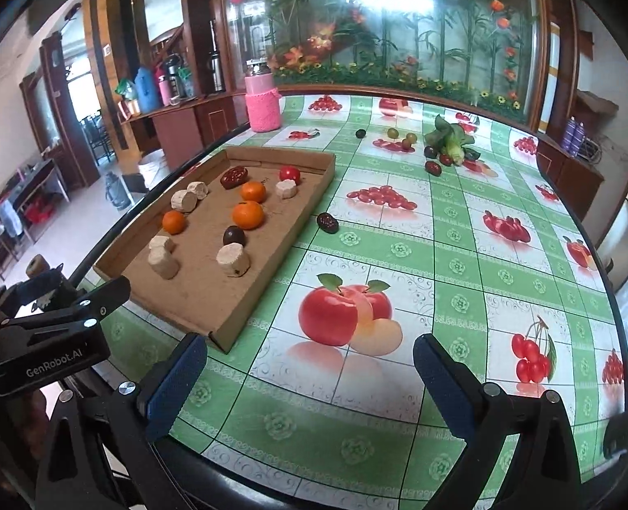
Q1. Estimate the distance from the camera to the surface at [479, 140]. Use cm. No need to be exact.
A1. Roughly 49 centimetres.

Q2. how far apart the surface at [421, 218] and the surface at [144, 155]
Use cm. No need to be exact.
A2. Roughly 224 centimetres.

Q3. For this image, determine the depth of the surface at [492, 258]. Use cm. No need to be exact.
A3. Roughly 25 centimetres.

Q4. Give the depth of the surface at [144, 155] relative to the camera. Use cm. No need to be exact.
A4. Roughly 168 centimetres.

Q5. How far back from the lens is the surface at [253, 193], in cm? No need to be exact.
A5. Roughly 31 centimetres.

